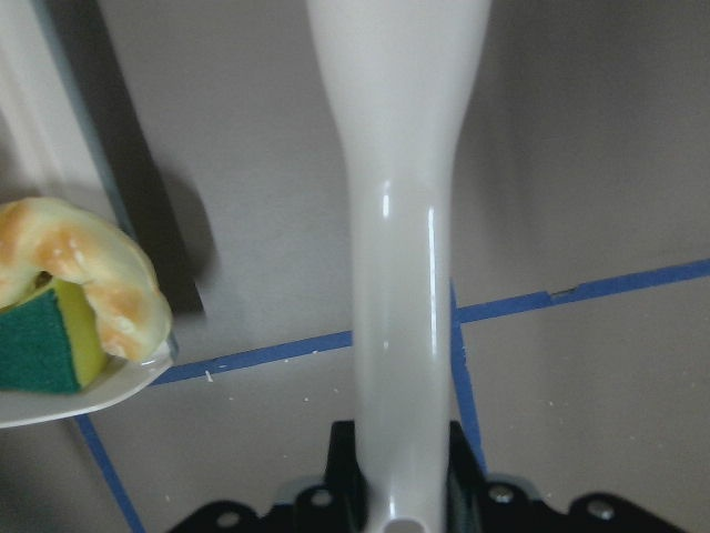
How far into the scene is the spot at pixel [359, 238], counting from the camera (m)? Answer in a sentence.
The estimated depth of the spot at pixel [359, 238] from the camera is 0.125 m.

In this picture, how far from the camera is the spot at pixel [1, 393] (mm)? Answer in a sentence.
Relative to the camera, the spot at pixel [1, 393] sits at a depth of 277 mm.

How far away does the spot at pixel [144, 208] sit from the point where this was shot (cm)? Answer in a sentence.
From where the picture was taken, the spot at pixel [144, 208] is about 27.7 cm away.

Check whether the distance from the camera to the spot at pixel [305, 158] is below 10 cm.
no

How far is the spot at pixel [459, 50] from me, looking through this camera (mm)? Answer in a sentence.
Relative to the camera, the spot at pixel [459, 50] sits at a depth of 113 mm.

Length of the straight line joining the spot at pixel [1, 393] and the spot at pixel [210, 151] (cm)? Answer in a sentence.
The segment joining the spot at pixel [1, 393] and the spot at pixel [210, 151] has a length of 17.4 cm.

